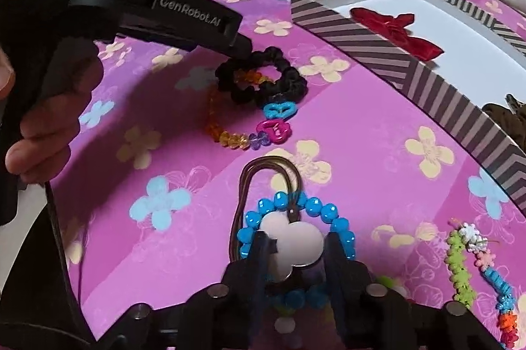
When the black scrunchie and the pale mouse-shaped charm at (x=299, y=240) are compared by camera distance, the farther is the black scrunchie.
